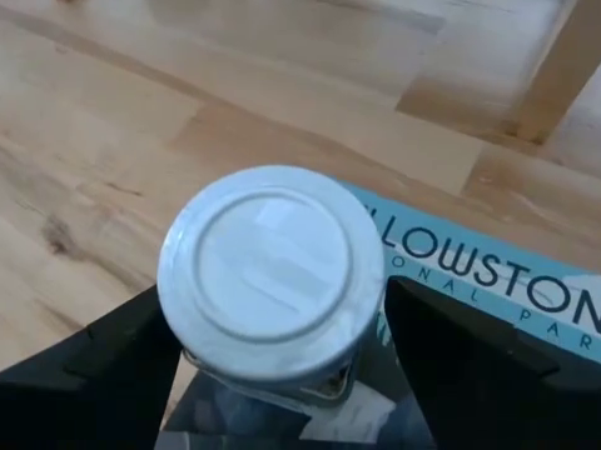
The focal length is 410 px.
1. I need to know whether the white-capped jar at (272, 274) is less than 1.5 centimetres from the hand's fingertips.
no
